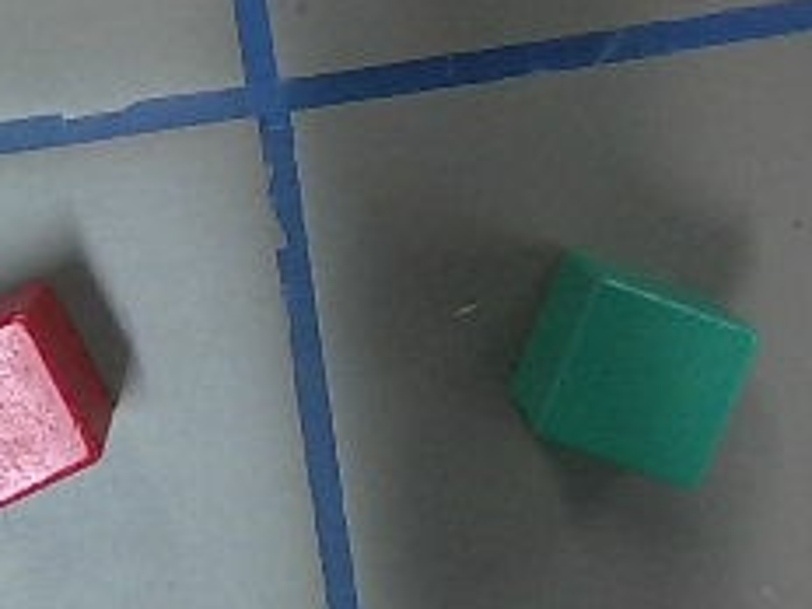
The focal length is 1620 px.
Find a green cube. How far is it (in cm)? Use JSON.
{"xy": [631, 369], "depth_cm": 46.2}
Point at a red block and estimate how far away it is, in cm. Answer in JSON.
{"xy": [1, 400], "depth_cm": 46.3}
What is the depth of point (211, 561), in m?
0.522
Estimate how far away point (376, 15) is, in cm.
48.8
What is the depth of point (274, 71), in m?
0.492
